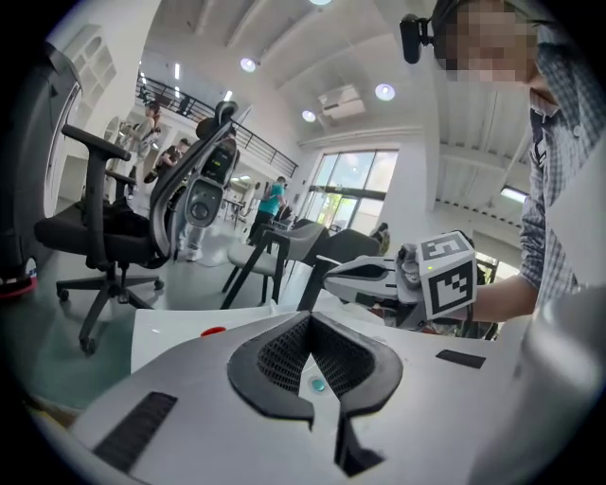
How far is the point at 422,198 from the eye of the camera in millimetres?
2906

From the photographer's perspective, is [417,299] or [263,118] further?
[263,118]

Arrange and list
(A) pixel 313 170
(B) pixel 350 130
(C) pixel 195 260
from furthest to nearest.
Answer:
(A) pixel 313 170 → (B) pixel 350 130 → (C) pixel 195 260

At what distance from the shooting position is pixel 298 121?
16.440 feet

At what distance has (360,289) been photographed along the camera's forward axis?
0.558 feet

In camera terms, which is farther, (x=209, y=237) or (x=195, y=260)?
(x=209, y=237)

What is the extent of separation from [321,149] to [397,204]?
4062mm

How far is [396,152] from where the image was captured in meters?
3.774

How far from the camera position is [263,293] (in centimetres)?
114.0

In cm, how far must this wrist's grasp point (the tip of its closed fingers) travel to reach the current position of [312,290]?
24.8

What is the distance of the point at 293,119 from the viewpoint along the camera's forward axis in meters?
4.972

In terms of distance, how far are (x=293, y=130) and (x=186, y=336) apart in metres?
7.070

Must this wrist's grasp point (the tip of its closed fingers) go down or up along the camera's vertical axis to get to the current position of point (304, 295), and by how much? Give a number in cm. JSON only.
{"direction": "down", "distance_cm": 8.5}

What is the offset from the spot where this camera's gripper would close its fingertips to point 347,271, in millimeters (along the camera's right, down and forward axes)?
(58, -5, 111)

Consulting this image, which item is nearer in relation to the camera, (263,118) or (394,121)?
(394,121)

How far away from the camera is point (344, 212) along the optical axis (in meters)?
4.768

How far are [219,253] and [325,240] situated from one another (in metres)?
1.485

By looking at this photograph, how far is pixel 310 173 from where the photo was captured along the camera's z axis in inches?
219.97

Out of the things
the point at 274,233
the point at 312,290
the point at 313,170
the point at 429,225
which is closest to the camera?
the point at 312,290

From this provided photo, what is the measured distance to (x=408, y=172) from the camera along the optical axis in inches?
126.12

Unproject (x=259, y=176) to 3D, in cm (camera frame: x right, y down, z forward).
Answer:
(-192.1, -267.5, 550.6)

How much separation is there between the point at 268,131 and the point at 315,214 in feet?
12.691

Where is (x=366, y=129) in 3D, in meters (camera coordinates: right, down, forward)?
(2.008, -3.725, 3.861)

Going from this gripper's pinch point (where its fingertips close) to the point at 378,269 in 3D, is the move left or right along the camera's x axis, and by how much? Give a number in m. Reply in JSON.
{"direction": "right", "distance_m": 0.103}

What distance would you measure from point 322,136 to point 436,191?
4695 millimetres

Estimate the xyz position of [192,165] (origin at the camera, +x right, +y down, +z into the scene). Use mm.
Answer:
(-420, -281, 413)

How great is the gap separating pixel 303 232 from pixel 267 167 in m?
5.410
